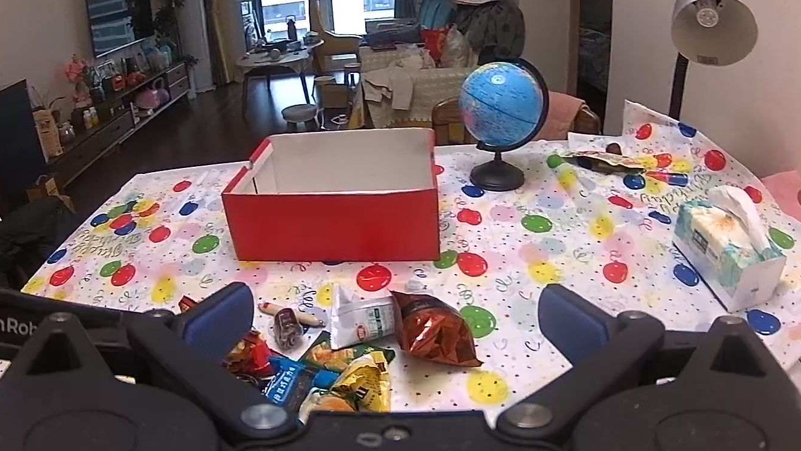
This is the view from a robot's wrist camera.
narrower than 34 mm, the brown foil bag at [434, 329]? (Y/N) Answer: N.
